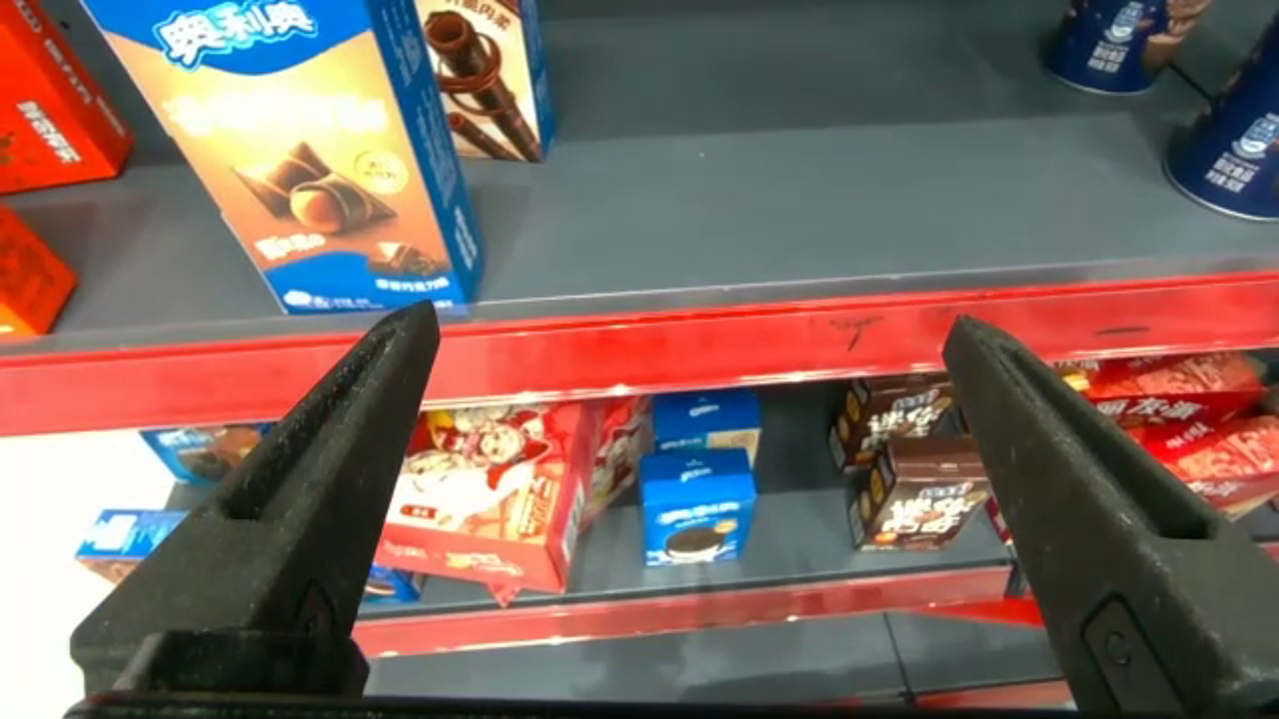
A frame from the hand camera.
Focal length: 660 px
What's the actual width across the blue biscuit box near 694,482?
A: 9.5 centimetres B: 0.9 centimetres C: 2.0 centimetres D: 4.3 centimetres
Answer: A: 9.5 centimetres
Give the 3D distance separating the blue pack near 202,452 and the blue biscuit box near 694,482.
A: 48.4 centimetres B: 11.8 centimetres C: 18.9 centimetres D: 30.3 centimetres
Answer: A: 48.4 centimetres
